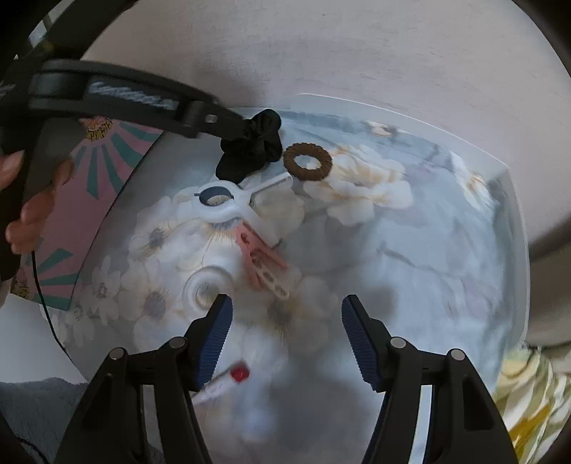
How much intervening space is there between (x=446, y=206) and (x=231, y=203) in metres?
0.201

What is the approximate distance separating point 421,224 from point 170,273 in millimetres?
225

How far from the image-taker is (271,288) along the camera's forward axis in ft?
0.521

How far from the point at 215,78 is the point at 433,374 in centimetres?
31.7

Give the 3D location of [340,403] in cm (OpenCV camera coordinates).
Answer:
(3.9, 11.4, 12.1)

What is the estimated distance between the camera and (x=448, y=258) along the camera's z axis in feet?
0.492

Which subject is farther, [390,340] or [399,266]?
[399,266]

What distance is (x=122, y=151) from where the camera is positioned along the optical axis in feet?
0.677

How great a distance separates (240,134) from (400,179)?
151 mm

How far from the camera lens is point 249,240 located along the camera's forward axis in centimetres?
17.1

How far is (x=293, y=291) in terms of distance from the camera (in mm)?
157

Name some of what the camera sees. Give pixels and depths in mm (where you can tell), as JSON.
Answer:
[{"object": "pink peg", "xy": [259, 257], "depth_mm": 168}, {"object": "patterned box", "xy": [93, 186]}]

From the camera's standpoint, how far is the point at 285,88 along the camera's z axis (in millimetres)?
196

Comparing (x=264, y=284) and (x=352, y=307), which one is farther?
(x=264, y=284)

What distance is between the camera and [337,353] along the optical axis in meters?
0.136

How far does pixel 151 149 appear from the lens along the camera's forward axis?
246 mm

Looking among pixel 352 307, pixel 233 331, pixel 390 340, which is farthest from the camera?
pixel 233 331

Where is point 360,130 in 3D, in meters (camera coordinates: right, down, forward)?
(0.081, -0.122, 0.205)
